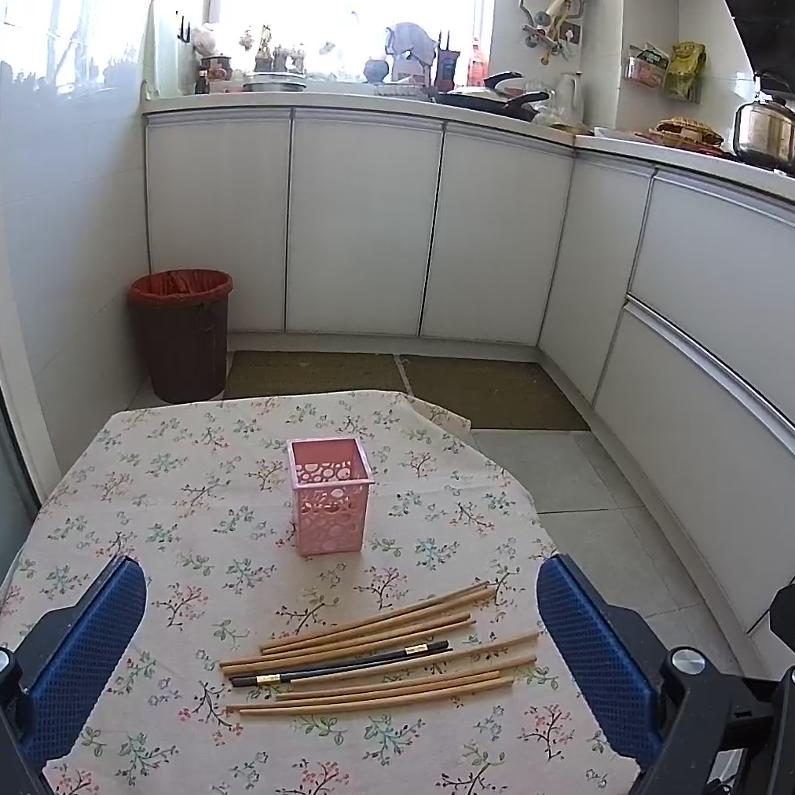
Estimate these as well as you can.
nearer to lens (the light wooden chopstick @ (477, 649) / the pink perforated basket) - the light wooden chopstick
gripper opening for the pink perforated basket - 7.2 cm
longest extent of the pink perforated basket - 12.1 cm
